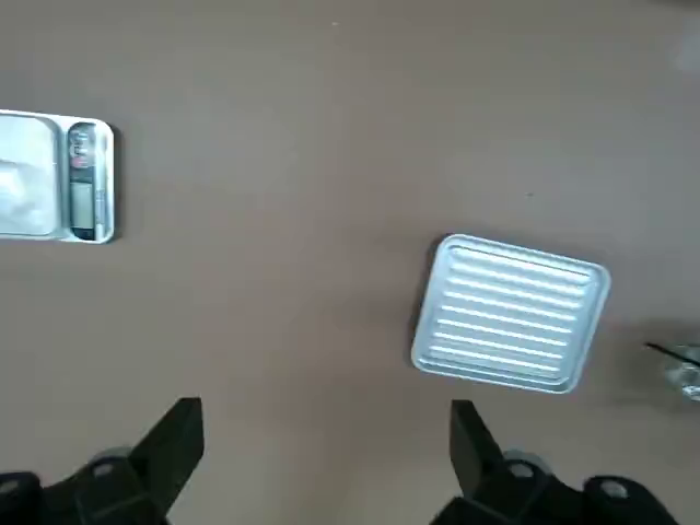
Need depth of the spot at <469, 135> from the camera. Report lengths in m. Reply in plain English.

About 0.554 m from the camera.

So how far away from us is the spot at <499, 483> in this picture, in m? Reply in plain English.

0.091 m or so.

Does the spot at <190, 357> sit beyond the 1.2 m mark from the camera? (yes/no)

No.

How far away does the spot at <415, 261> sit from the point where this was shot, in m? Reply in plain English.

I'd say 0.579 m.

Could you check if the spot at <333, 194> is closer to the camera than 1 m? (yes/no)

Yes.

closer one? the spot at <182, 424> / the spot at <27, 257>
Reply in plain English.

The spot at <182, 424> sits closer.

